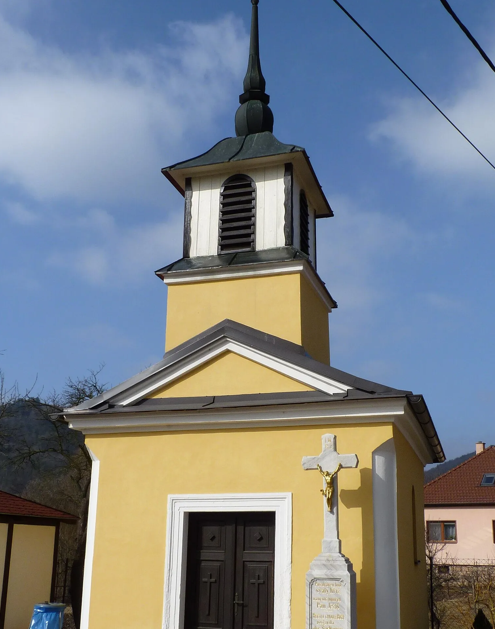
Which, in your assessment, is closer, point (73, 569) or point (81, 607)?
point (81, 607)

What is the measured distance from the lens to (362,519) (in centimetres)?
848

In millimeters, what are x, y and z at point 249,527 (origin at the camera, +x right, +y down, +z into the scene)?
(31, 2891, 9144)

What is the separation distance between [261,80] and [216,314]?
221 inches

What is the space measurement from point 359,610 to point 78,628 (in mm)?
7043

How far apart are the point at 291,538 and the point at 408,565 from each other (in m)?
2.27

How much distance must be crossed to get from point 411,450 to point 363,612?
3606mm

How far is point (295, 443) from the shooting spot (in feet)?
29.8

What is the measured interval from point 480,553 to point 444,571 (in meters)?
4.14

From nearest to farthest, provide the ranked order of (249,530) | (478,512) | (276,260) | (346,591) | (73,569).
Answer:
(346,591) < (249,530) < (276,260) < (73,569) < (478,512)

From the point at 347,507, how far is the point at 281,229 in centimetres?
546

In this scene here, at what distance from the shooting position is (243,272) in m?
11.9

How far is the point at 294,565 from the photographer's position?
8601 millimetres

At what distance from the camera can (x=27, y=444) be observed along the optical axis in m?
21.5

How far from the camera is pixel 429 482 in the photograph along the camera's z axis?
112ft

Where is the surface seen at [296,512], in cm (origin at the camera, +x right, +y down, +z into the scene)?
(65, 258, 878)

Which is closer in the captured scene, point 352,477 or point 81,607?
point 352,477

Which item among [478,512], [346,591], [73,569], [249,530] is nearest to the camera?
[346,591]

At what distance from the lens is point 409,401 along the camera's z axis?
8797 millimetres

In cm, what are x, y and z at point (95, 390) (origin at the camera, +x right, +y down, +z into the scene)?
(-494, 247, 2216)

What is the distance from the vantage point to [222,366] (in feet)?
33.1

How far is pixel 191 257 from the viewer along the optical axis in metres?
12.6
